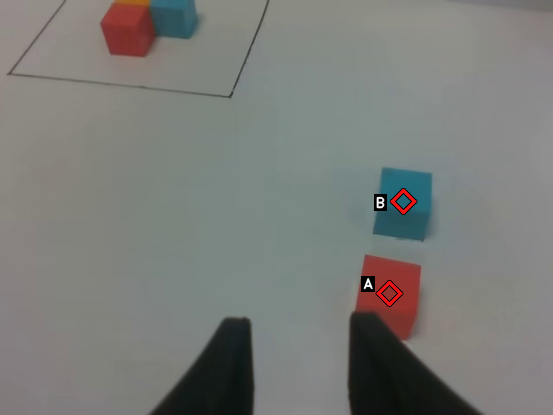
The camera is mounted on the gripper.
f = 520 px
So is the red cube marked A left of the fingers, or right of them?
right

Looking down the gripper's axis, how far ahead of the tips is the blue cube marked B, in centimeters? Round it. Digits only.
28

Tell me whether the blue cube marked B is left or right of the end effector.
right

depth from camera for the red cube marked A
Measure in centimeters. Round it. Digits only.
35

